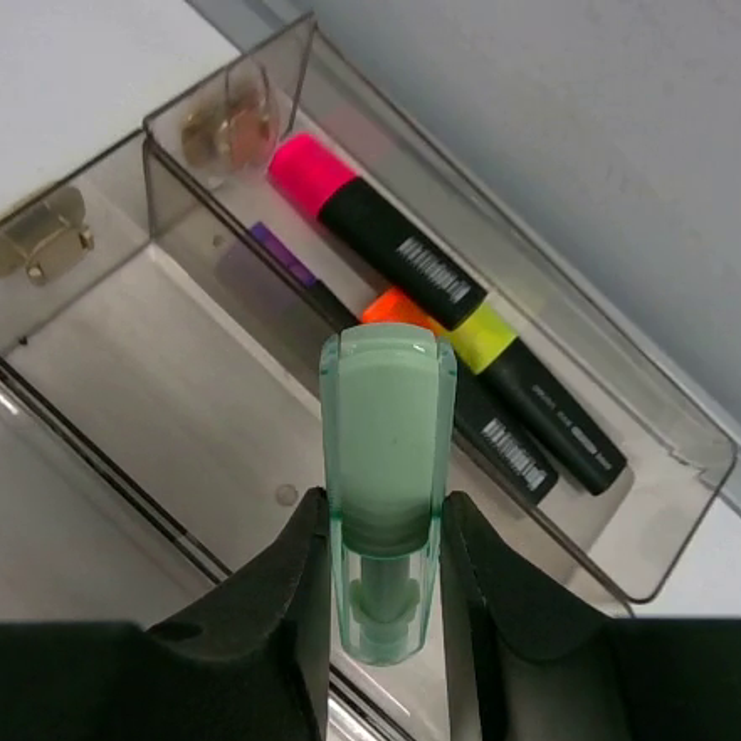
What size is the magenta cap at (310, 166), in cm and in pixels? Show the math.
Real size ≈ 2.6 cm
Opposite edges: (284, 195), (328, 149)
Apparent size = √((328 − 284)² + (195 − 149)²) = 64 px
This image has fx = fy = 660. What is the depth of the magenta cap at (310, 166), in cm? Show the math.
Depth = focal length × real size / apparent size = 660 × 2.6 / 64 = 26.8 cm
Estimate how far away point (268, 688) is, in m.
0.06
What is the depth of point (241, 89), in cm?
22.6
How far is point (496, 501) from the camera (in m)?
0.27
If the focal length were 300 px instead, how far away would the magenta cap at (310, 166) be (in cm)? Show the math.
Depth = focal length × real size / apparent size = 300 × 2.6 / 64 = 12.2 cm
